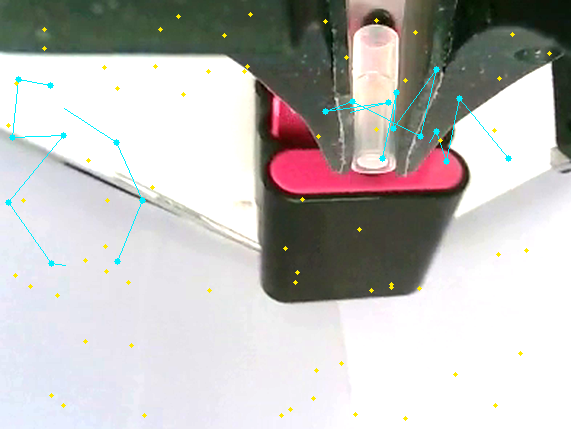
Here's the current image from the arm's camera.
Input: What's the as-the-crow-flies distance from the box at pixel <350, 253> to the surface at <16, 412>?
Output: The distance is about 34.8 cm.
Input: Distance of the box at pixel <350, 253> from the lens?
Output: The depth is 58.0 cm.
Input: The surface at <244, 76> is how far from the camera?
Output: That's 61.9 cm.
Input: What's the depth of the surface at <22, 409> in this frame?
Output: Maybe 55.7 cm.
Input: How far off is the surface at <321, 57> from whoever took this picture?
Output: I'd estimate 7.7 cm.
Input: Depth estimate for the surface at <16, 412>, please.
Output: Roughly 55.2 cm from the viewpoint.
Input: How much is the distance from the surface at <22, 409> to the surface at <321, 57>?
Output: 57.8 cm or so.
